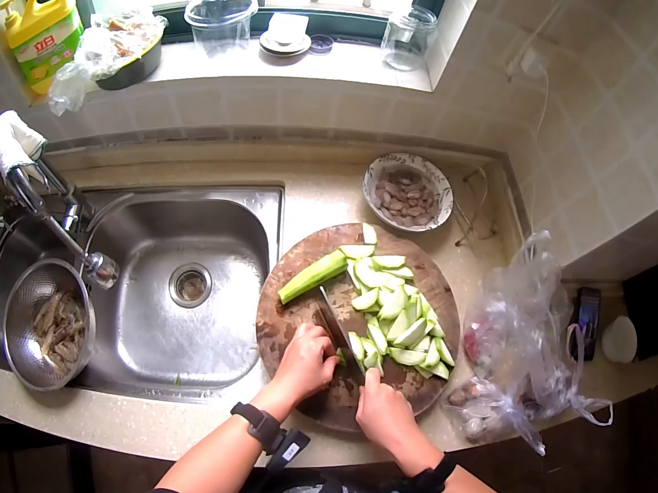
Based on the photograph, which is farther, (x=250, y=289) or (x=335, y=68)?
(x=250, y=289)

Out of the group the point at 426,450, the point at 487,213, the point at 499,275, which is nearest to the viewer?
the point at 426,450

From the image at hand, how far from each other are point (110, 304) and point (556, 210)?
1.001 metres

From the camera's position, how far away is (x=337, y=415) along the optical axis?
482 millimetres

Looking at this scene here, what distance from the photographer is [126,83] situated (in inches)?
19.09

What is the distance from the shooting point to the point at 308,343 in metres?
0.454

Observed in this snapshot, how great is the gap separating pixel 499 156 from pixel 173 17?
28.97 inches

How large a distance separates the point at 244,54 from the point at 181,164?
0.860ft

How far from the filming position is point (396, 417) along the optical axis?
1.285 feet

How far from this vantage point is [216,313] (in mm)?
777

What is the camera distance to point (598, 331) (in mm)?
593

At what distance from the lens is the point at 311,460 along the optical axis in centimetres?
47.6

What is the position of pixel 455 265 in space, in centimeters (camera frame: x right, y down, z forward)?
(24.9, 3.6, 65.0)

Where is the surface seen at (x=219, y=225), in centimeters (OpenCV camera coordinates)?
(-27.8, -5.4, 84.5)

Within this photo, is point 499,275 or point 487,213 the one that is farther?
point 487,213

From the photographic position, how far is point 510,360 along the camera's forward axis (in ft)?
1.679

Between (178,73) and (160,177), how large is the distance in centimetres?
24.0

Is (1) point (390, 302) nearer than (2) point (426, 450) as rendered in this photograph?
No

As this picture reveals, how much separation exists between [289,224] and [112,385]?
48.1cm

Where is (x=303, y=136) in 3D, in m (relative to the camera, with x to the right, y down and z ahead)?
(-0.052, -0.217, 0.658)

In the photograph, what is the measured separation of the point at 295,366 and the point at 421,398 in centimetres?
21.6

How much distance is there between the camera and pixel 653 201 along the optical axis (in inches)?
12.27

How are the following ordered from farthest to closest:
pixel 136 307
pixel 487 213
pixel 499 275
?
1. pixel 136 307
2. pixel 487 213
3. pixel 499 275
